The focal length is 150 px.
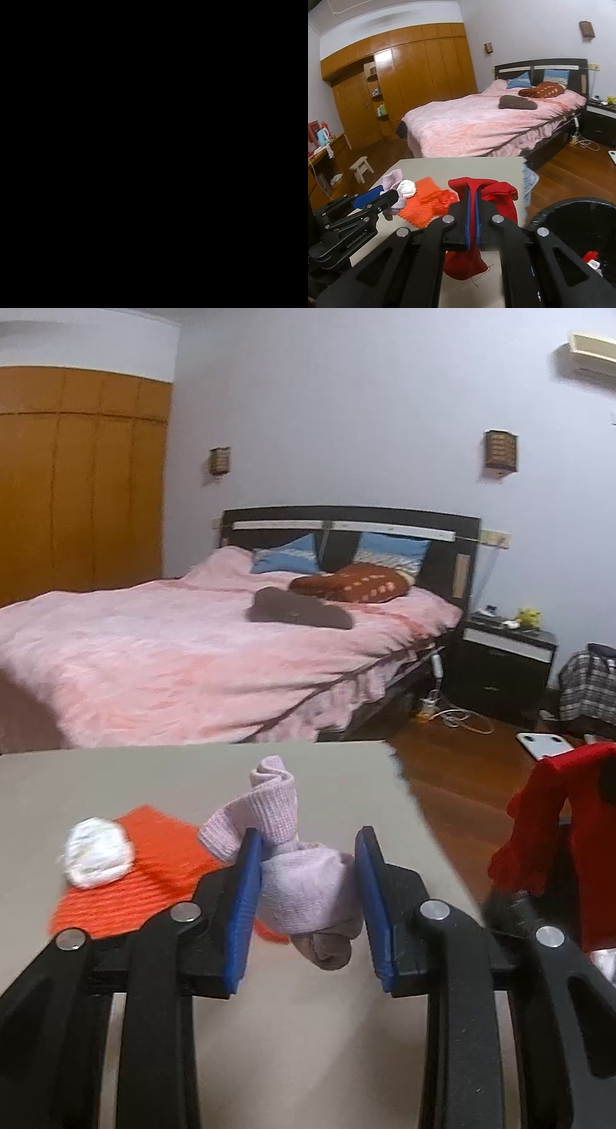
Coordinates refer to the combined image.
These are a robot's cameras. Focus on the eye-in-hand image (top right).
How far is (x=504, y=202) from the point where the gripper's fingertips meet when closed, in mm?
31

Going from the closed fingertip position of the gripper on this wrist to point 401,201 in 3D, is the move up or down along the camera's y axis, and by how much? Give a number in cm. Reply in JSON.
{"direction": "down", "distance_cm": 2.5}

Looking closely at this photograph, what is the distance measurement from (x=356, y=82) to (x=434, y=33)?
85.94 inches

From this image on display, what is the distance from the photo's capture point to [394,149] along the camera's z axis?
7.962 ft

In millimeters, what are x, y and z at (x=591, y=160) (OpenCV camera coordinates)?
(1232, 64, 974)

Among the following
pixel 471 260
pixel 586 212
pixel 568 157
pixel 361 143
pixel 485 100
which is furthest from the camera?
pixel 361 143

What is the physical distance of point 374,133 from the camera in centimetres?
314.4

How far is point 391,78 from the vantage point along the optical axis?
2507 mm

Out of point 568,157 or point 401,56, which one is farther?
point 401,56

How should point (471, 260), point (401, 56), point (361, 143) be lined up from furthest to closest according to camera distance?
point (361, 143)
point (401, 56)
point (471, 260)

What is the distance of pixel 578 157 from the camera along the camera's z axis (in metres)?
1.08

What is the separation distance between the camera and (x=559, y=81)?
1.42m

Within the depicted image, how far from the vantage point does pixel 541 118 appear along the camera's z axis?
96.1 cm

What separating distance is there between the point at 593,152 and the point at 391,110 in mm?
3470

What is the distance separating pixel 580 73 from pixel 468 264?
221.8 centimetres

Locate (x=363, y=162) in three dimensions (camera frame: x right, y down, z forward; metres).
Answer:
(-1.371, 0.107, 1.669)

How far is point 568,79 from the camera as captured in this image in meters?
1.36

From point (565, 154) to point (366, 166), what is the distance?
2.43 metres

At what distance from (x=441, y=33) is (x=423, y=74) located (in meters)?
1.21

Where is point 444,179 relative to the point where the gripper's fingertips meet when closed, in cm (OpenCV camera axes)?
(-7.0, 4.7, 34.8)

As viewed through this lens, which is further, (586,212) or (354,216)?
(586,212)

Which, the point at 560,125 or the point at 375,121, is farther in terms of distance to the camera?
the point at 375,121

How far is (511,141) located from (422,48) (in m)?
3.06

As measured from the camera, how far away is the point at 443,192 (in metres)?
0.35

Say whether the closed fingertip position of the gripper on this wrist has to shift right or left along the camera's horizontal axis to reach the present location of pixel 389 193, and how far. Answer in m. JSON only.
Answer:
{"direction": "left", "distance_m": 0.104}

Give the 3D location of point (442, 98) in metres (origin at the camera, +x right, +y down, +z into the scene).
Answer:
(-0.469, -1.291, 3.215)

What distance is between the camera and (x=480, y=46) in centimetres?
266.0
